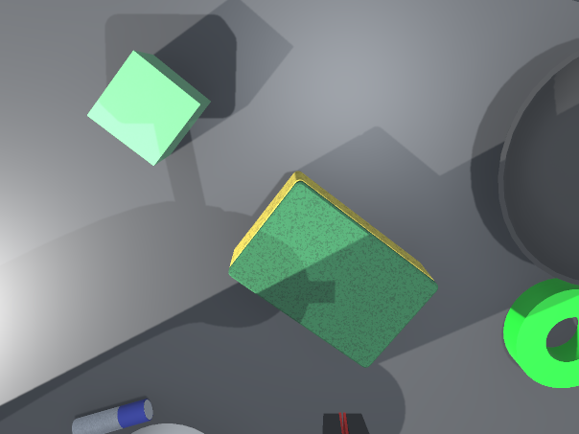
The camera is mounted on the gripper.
Query: Is the sponge at (331, 271) set back farther from the camera than the battery at (112, 420)?
[A] Yes [B] No
Result: B
Query: Estimate the camera's range to the block at (149, 106).
[A] 0.457 metres [B] 0.253 metres
Result: B
Query: what is distance of the point at (461, 257) to the camera
[A] 0.155 metres [B] 1.365 metres [C] 0.660 metres [D] 0.320 metres
Result: D
Query: Can you estimate how far the block at (149, 106) is from the battery at (112, 420)?
[A] 0.116 metres [B] 0.208 metres [C] 0.065 metres
Result: B
Query: Estimate the distance between the camera and the point at (388, 141).
[A] 0.299 metres [B] 0.898 metres [C] 0.173 metres [D] 0.518 metres
Result: A
Query: Is the point at (183, 432) less than 0.1 metres out from the lens?
[A] No [B] Yes
Result: A
Query: What's the depth of the point at (284, 181) in this frame?
[A] 0.305 metres [B] 0.670 metres
Result: A
